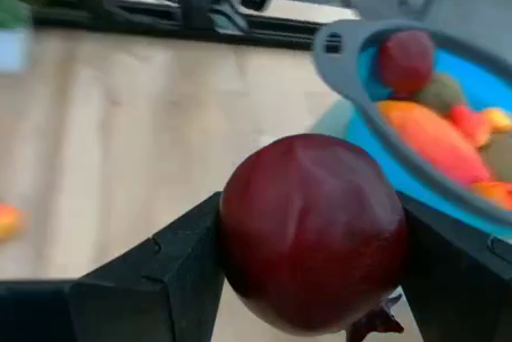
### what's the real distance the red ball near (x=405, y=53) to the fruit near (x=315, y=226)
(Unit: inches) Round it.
~9 in

